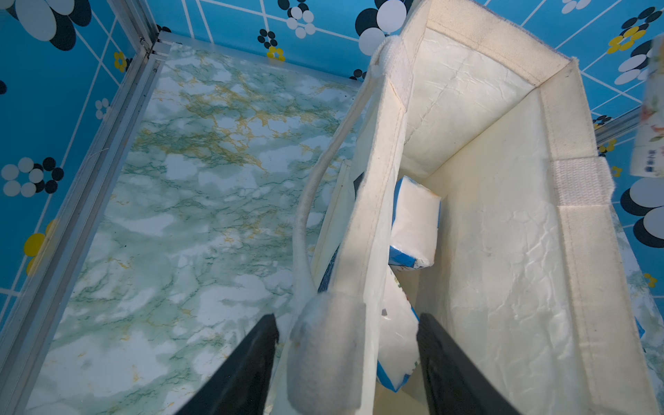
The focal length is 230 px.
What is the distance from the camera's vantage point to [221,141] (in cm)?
38.6

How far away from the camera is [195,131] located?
0.380 m

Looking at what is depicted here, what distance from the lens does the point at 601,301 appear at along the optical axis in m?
0.161

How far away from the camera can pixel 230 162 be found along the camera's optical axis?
1.243 ft

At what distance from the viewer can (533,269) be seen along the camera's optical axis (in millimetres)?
199

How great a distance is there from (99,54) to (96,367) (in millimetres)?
415

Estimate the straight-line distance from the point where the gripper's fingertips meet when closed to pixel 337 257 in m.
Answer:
0.027

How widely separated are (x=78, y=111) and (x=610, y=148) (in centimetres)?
127.1

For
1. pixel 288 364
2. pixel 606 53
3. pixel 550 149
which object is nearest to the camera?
pixel 288 364

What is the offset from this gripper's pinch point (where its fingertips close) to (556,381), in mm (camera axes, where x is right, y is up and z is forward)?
(150, -73, 68)

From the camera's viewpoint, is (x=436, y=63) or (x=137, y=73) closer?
(x=436, y=63)

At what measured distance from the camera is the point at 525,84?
224mm

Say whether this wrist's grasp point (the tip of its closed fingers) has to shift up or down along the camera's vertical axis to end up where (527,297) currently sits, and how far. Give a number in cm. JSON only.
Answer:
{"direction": "down", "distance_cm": 3.1}

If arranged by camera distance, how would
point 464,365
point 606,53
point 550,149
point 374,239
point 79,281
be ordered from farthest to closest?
1. point 606,53
2. point 79,281
3. point 550,149
4. point 374,239
5. point 464,365

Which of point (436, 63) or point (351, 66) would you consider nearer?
point (436, 63)

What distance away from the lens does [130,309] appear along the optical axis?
0.281 m

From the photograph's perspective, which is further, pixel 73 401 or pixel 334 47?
pixel 334 47

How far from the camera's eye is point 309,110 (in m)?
0.459

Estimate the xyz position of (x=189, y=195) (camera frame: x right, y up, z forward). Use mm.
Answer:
(-228, -1, 345)

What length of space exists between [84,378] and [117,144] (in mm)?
289

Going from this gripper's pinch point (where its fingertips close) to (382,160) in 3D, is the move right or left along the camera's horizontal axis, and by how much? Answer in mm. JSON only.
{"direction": "right", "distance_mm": 23}

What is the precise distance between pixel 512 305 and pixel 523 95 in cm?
18.9

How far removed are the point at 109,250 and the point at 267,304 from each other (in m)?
0.210

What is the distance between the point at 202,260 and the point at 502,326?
0.356 meters

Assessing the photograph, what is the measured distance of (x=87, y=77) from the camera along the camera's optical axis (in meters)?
0.351

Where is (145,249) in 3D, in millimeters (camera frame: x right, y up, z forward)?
(-262, -68, 306)

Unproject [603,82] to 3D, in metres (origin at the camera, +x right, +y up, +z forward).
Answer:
(0.645, 0.261, 0.572)
